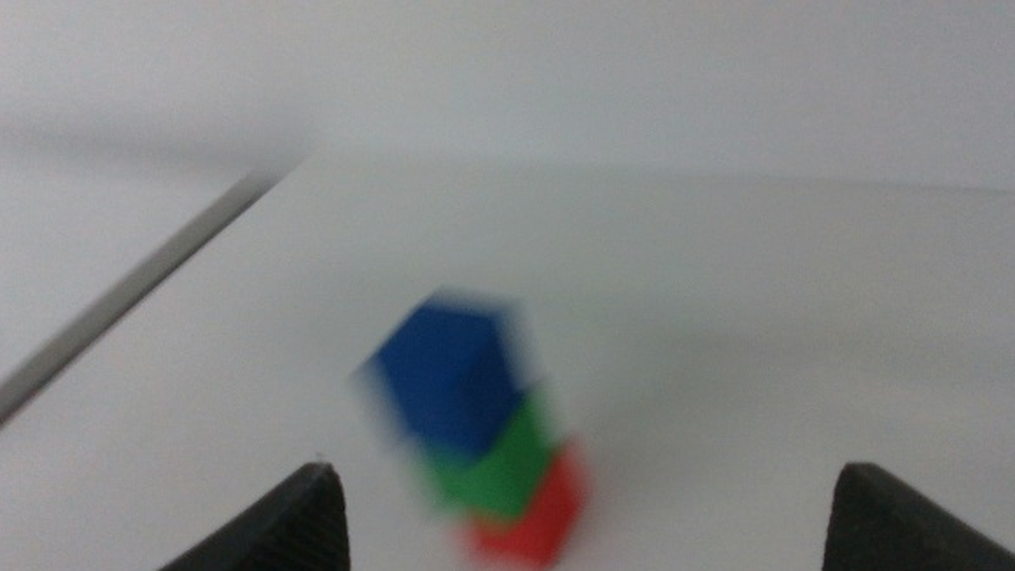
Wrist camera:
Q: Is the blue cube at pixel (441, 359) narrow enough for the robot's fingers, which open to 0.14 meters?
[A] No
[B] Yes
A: [B] Yes
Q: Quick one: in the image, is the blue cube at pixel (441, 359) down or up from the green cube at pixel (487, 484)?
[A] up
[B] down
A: [A] up
